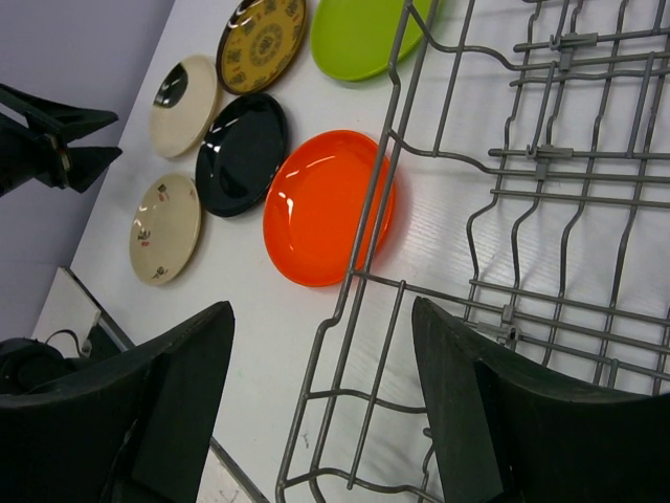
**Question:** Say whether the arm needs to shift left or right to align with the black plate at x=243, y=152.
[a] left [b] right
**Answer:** a

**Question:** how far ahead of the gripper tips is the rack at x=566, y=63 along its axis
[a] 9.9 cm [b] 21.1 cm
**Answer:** b

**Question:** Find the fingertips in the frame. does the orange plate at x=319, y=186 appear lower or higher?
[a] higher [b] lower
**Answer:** a

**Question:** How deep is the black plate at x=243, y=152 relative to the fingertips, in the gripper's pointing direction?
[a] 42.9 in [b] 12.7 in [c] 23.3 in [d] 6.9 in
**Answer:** b

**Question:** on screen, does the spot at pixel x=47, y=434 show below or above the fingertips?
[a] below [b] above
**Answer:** a

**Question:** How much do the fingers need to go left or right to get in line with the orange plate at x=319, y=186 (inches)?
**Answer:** left 0.4 in

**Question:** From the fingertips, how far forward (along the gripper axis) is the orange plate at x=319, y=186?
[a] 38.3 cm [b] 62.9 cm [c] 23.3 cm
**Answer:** c

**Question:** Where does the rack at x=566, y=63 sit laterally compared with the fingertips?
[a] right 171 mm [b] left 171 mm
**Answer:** a

